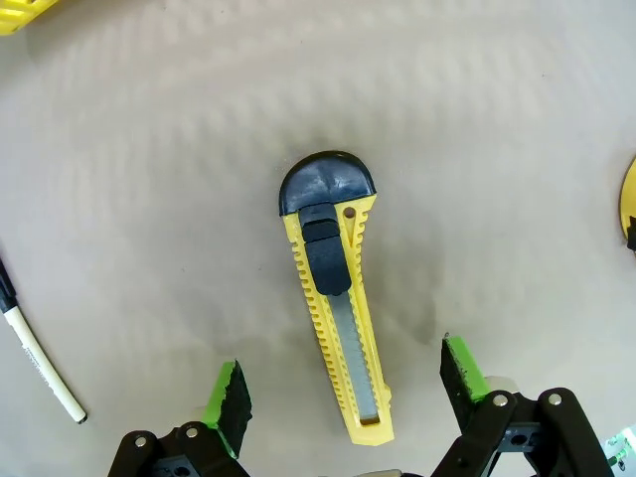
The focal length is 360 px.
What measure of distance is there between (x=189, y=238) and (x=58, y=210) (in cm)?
7.7

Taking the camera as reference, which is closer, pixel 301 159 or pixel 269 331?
pixel 301 159

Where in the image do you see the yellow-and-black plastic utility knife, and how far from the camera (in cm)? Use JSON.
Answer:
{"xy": [333, 298], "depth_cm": 14.1}

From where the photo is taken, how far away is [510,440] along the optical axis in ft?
0.27

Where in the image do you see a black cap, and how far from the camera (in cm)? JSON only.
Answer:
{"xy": [6, 289], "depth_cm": 15.9}

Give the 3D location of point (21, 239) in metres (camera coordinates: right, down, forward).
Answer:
(-0.167, 0.000, 0.155)

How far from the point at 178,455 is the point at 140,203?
0.351 feet

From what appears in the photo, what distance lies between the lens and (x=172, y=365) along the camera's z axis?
0.552 feet

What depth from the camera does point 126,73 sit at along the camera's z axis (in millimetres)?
131

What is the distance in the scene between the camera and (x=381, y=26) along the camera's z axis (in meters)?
0.12

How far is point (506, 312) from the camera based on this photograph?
0.498ft

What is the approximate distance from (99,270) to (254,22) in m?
0.14

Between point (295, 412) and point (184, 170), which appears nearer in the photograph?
point (184, 170)

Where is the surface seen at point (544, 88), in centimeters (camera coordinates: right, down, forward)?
(9.9, -6.6, 12.4)

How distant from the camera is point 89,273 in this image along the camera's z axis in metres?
0.16

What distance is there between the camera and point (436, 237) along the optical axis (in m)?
0.14

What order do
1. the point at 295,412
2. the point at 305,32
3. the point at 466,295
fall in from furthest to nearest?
1. the point at 295,412
2. the point at 466,295
3. the point at 305,32

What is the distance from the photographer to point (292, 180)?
13.2cm

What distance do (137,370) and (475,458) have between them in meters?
0.17
